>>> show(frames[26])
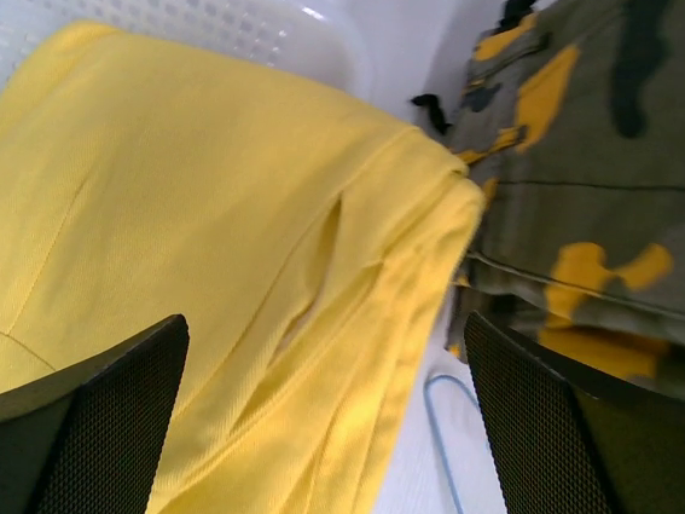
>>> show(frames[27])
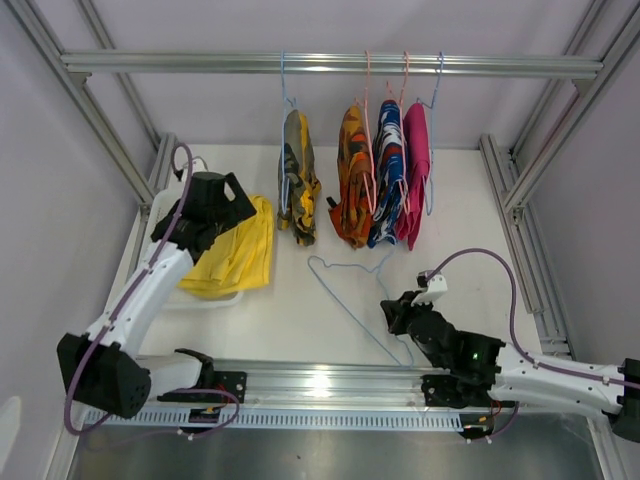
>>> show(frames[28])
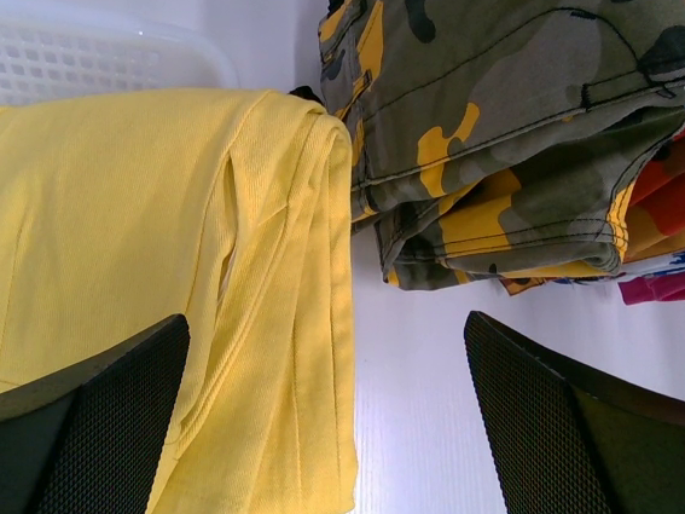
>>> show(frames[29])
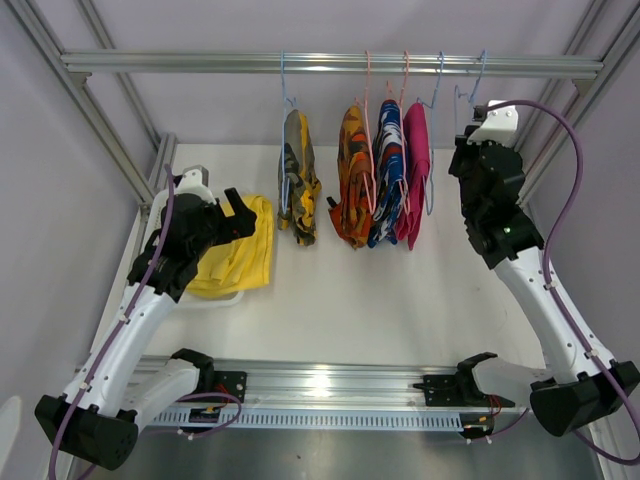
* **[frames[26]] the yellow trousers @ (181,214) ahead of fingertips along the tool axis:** 78 mm
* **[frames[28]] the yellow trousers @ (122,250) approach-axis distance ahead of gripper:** 89 mm
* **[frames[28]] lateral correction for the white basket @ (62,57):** left by 161 mm
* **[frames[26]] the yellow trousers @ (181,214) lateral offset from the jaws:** left by 67 mm
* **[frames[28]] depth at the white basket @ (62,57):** 284 mm
